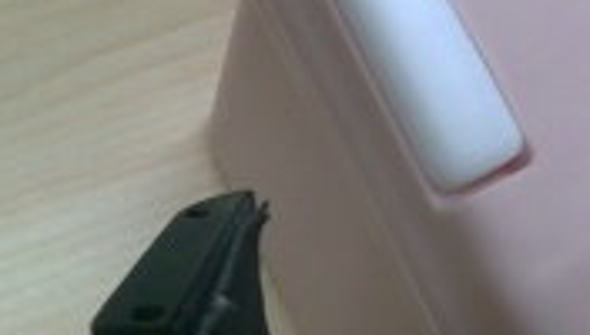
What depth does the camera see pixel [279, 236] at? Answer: 235 mm
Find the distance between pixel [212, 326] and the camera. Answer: 76 mm
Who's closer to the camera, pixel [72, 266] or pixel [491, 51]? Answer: pixel [491, 51]
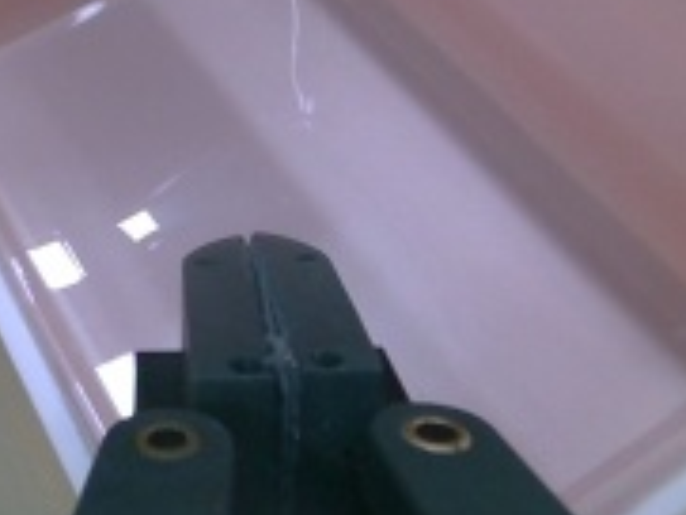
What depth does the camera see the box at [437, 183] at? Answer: 246 mm
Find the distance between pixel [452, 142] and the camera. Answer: 253 mm
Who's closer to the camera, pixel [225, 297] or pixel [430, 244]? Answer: pixel [225, 297]
